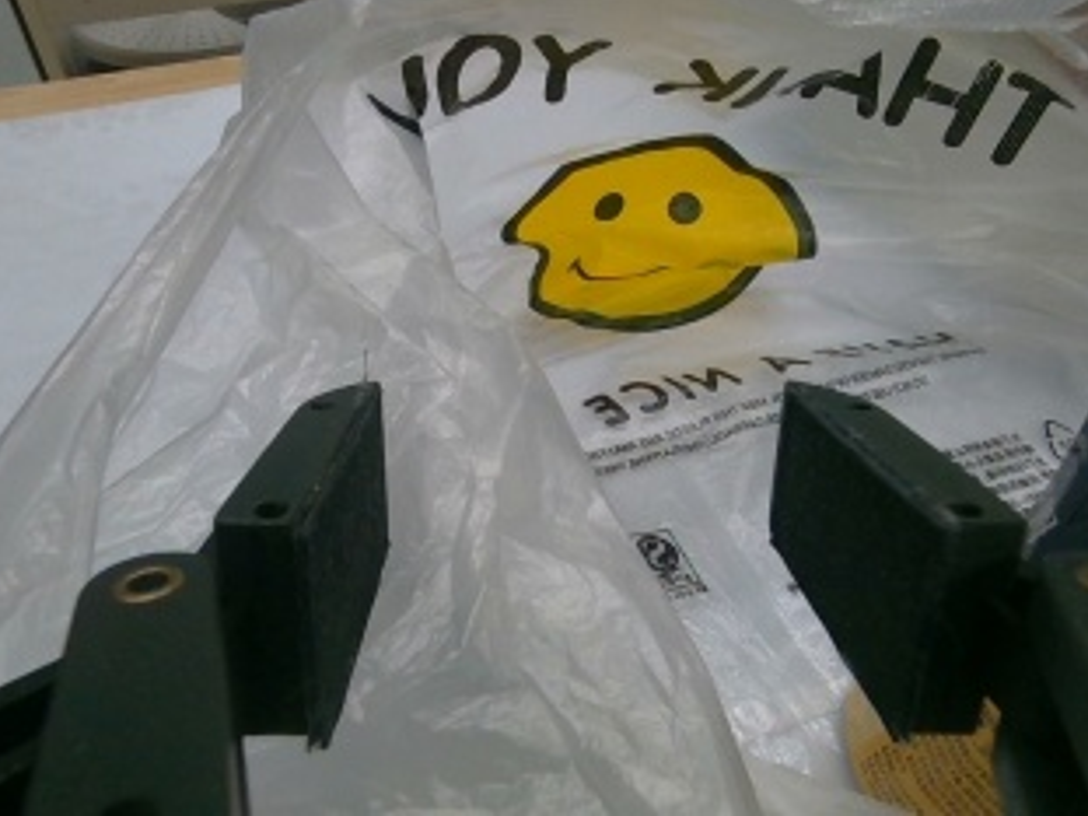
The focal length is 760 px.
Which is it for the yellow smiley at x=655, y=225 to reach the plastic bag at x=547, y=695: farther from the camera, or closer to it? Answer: Closer.
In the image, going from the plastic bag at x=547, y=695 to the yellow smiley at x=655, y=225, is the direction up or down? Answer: Up.
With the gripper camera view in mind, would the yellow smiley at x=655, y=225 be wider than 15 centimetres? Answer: No.
